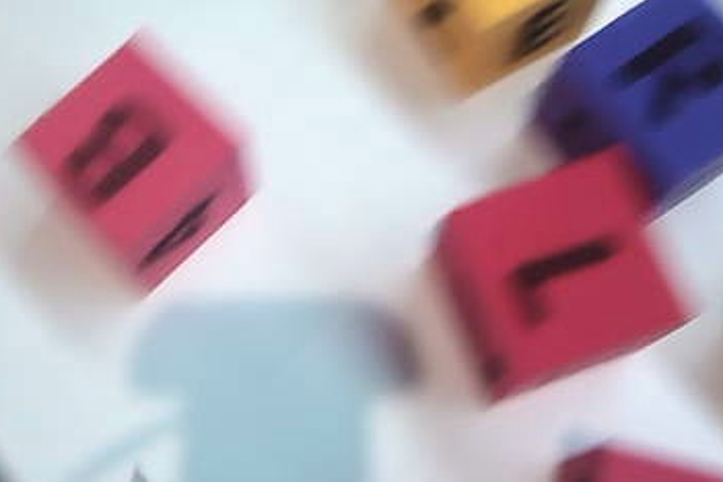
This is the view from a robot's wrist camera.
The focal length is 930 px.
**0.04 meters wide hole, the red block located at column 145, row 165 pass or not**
Nope.

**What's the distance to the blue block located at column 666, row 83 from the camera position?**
0.271 meters.

